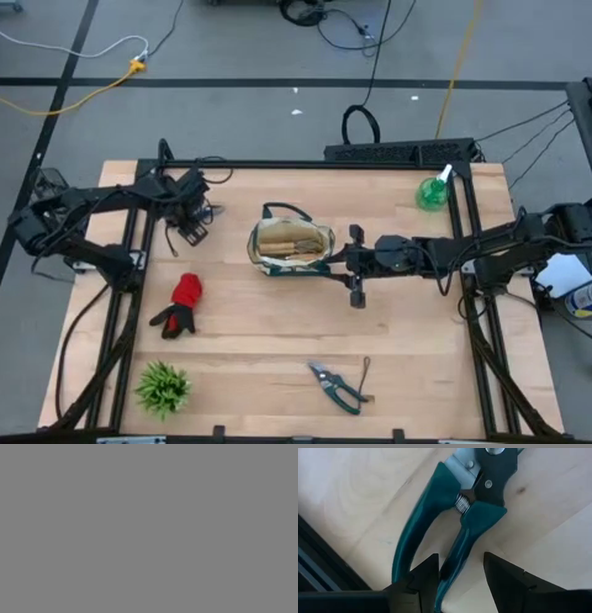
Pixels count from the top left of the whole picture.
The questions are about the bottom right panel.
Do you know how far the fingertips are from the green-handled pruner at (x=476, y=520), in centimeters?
3.4 cm
